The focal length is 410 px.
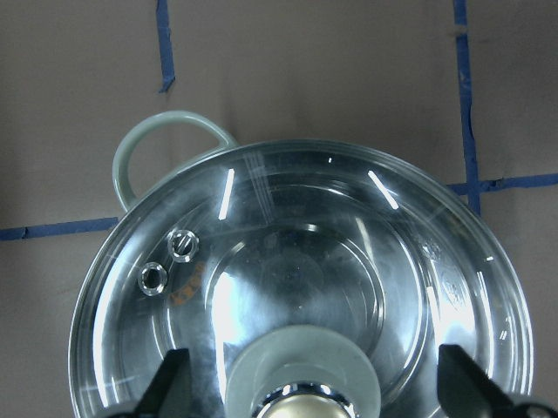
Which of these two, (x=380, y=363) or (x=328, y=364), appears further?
(x=380, y=363)

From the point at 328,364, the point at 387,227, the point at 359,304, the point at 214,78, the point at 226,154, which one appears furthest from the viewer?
the point at 214,78

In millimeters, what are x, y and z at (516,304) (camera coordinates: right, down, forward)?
(121, 49, 208)

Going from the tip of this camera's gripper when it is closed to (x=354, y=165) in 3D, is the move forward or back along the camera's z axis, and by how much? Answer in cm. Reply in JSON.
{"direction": "forward", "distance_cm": 4.9}

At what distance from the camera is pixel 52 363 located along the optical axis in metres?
0.35

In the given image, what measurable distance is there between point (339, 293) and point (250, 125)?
15.2cm

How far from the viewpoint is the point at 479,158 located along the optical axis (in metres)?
0.34

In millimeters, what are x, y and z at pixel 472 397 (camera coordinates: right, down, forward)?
(56, 55, 117)

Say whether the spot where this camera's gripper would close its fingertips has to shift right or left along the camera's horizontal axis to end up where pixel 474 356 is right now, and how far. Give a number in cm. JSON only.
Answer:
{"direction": "right", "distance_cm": 9.8}

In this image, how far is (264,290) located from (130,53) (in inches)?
8.62

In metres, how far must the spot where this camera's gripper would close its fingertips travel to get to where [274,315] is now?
0.15

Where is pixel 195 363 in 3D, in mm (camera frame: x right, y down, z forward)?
(-61, 111, 292)

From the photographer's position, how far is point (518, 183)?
0.34 meters

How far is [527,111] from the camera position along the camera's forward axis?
33.1 cm

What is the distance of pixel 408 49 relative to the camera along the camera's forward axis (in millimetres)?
328

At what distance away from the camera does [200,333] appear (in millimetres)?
293

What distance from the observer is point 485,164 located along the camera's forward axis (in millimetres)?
335

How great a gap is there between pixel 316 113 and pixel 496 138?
0.15m

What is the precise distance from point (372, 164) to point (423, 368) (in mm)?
172

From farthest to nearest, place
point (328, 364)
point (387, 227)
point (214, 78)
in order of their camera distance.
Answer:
point (214, 78)
point (387, 227)
point (328, 364)

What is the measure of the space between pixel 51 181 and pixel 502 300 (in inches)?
13.39

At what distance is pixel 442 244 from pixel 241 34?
0.744 ft

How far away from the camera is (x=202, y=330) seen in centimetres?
29.4

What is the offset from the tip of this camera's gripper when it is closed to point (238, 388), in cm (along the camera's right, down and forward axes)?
(-3.0, 2.0, 1.6)

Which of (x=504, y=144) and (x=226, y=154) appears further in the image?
(x=504, y=144)

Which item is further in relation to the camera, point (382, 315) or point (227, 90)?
point (227, 90)

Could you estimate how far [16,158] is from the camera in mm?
337
